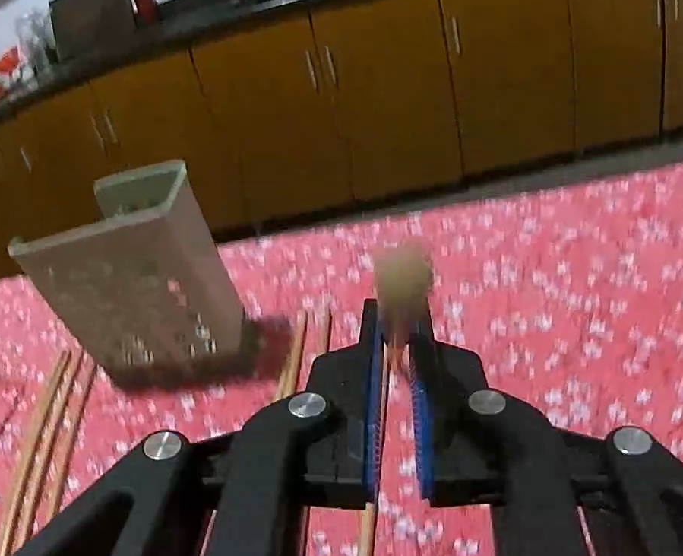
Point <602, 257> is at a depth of 0.3 m.
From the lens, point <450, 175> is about 1.5 m away.
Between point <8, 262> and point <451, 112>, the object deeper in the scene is point <8, 262>.
